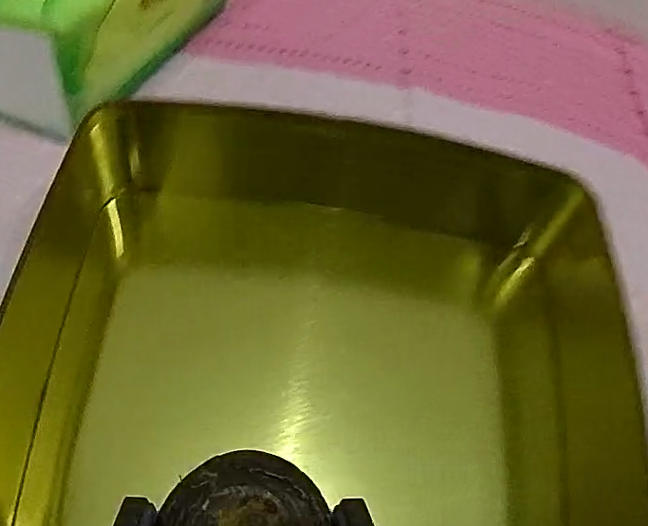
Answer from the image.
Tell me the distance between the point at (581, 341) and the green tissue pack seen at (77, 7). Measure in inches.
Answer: 8.6 inches
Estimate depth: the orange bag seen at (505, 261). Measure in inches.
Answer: There isn't an orange bag in this view.
